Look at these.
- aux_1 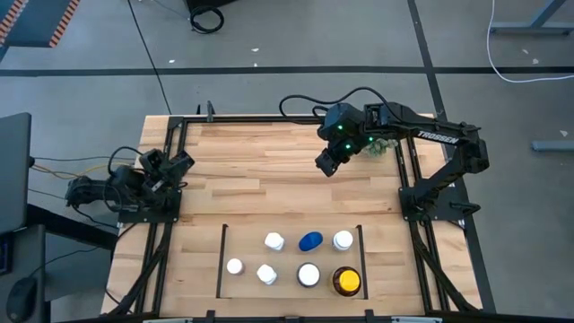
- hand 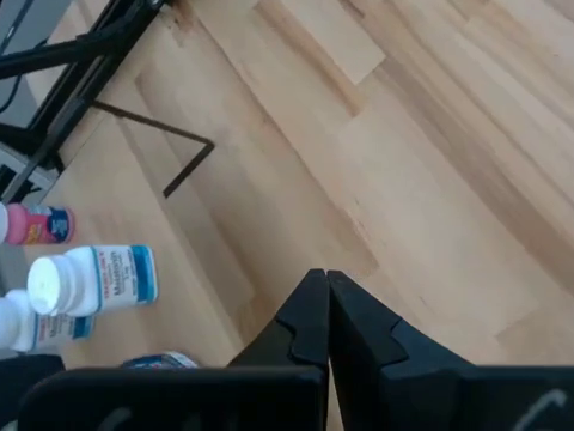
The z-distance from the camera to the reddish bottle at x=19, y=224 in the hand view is 342 millimeters.
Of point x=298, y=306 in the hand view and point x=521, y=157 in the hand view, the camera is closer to point x=298, y=306 in the hand view.
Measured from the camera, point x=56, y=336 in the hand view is 337 millimeters away.
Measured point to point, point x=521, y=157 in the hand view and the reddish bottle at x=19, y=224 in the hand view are 440 millimeters apart.
